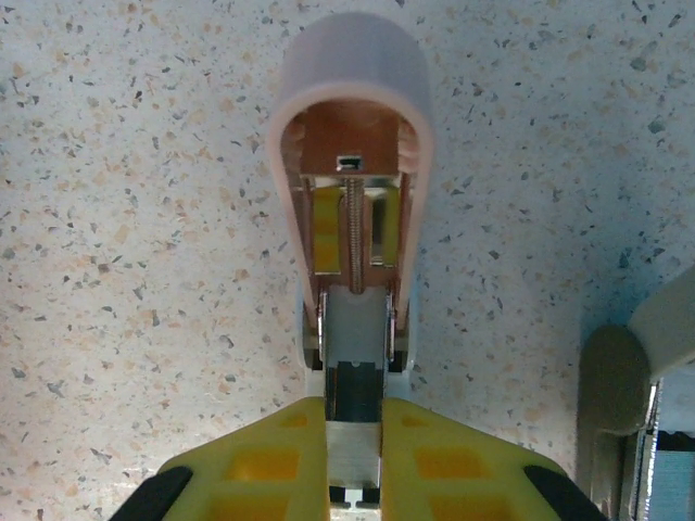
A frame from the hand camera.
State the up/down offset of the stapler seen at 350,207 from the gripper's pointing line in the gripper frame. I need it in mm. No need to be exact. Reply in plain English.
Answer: Go 48 millimetres up.
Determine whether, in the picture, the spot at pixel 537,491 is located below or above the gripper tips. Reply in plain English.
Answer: In the picture, the spot at pixel 537,491 is below the gripper tips.
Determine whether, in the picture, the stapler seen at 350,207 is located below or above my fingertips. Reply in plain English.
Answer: The stapler seen at 350,207 appears above the fingertips in the picture.
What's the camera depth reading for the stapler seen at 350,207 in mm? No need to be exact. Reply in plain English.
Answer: Roughly 76 millimetres.
